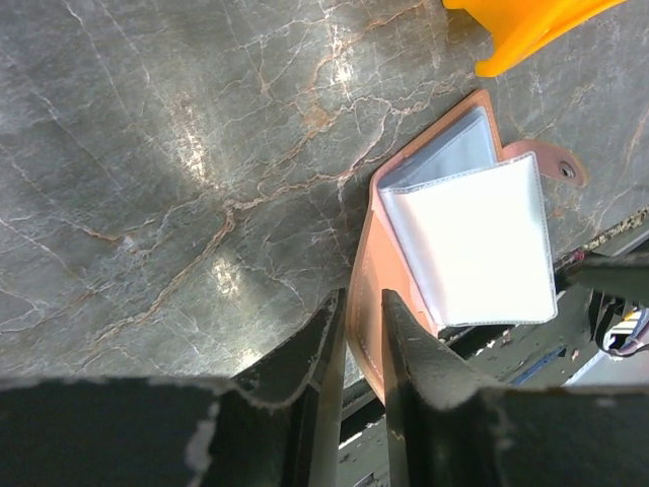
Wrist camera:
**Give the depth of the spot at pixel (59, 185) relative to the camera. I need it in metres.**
Estimated at 0.130 m.

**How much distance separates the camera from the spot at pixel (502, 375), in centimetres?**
Roughly 32.0 cm.

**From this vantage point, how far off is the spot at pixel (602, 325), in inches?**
15.2 in, roughly.

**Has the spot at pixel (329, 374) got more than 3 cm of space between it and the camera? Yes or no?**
yes

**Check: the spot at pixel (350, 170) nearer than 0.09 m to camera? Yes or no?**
no

